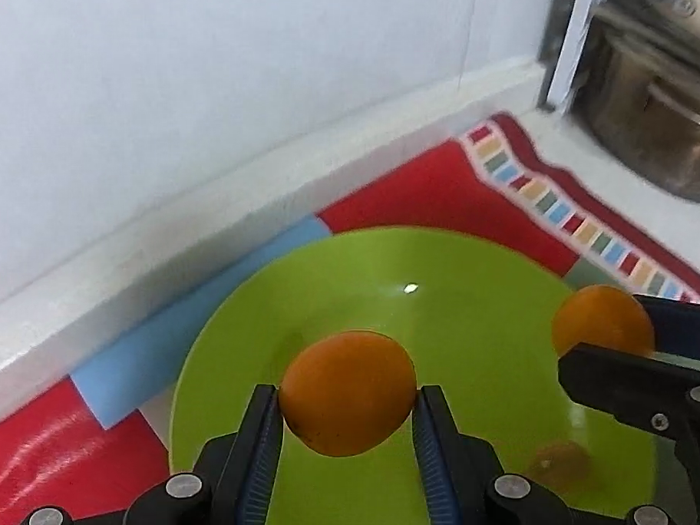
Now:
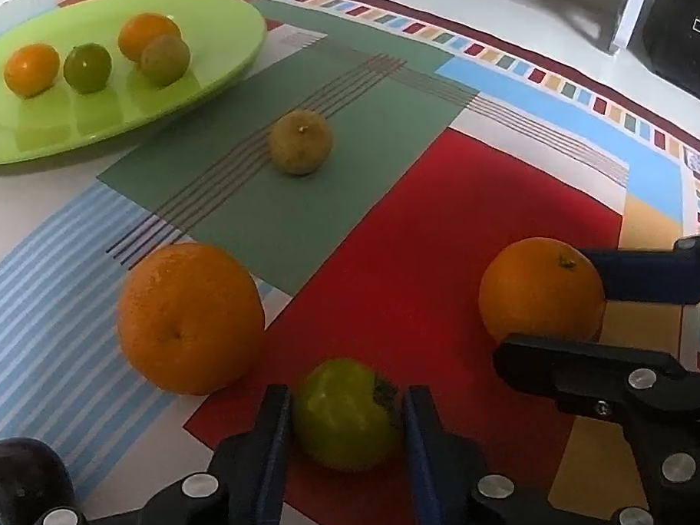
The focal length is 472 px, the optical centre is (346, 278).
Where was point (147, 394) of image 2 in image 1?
out of view
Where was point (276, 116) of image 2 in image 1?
out of view
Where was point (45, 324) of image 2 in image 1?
out of view
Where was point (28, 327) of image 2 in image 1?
out of view
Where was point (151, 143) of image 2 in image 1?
out of view
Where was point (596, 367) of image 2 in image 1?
on the gripper
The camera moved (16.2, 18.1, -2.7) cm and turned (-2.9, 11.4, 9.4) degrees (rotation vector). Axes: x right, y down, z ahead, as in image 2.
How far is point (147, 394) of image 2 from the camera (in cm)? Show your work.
In image 1: out of view, so can't triangulate
Depth by eye ≈ 12.7 cm
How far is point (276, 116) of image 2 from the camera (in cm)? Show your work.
In image 1: out of view, so can't triangulate
Depth by eye ≈ 22.0 cm
